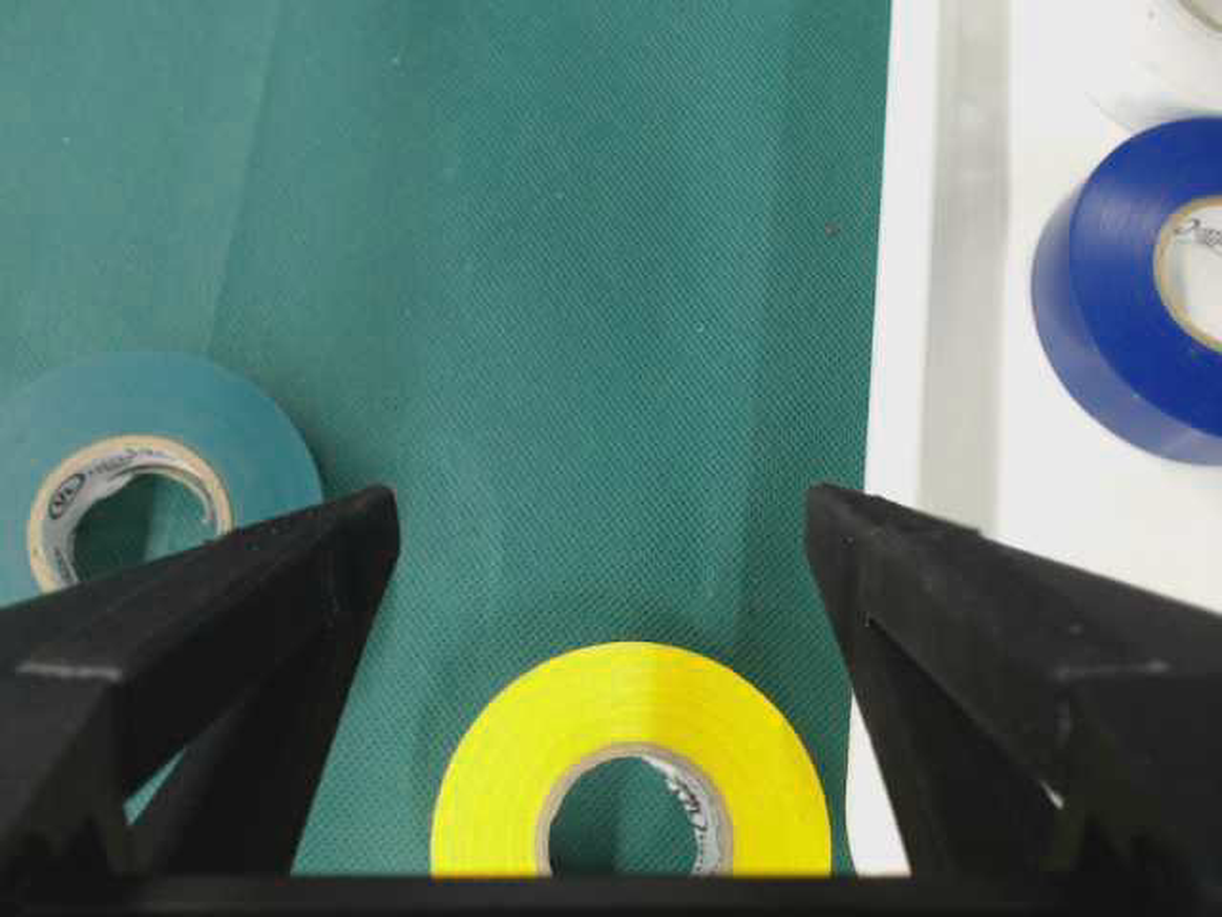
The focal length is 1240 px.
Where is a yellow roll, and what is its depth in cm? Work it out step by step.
Pixel: (631, 698)
Opposite edges: (450, 760), (809, 757)
Span in the image = √((809 - 450)² + (760 - 757)²) = 359 px
Physical span ≈ 6.6 cm
Distance from the camera = focal length × physical span / span in the image = 1240 × 6.6 / 359 = 22.8 cm
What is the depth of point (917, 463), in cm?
22.4
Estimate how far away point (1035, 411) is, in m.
0.27
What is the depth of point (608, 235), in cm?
27.3
